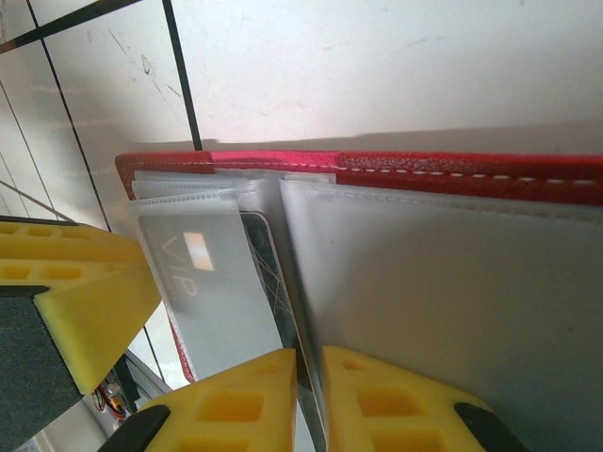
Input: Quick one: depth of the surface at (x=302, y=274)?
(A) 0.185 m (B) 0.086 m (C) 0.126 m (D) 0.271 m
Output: (B)
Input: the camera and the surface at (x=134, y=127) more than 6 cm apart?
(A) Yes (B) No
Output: (A)
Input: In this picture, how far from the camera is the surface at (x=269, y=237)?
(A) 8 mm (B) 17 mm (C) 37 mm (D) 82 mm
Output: (D)
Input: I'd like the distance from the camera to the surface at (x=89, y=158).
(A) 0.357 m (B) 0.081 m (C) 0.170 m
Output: (C)
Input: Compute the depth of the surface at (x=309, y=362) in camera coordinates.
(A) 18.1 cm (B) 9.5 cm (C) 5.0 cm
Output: (B)
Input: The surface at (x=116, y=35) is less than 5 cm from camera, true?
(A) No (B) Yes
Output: (A)
